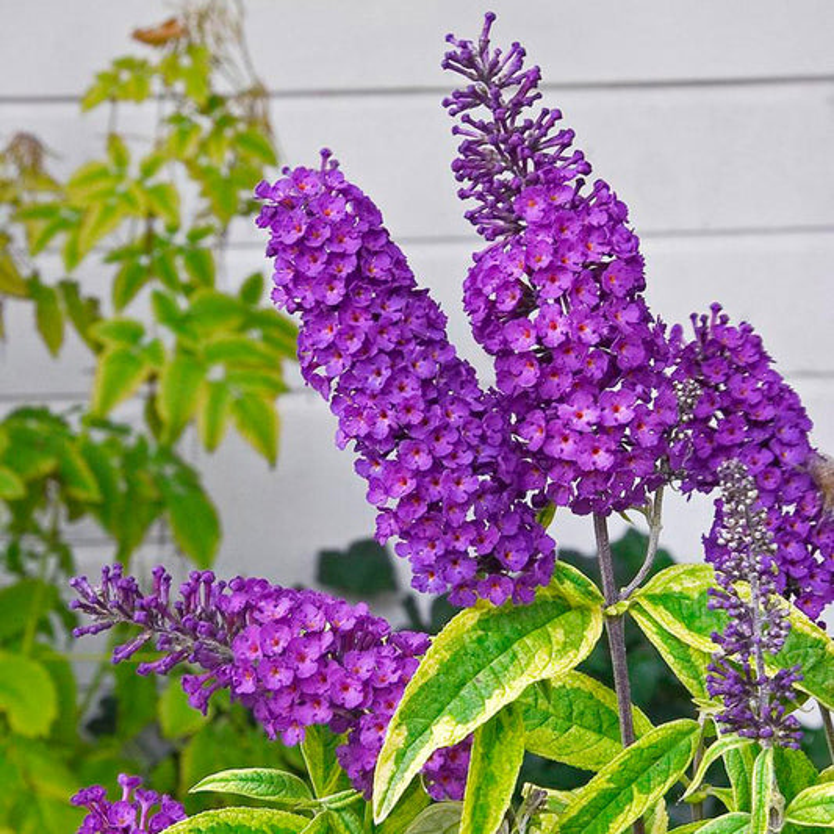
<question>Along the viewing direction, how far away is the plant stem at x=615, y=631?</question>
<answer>approximately 59.9 cm</answer>
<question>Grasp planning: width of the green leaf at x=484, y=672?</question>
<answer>approximately 2.6 cm</answer>
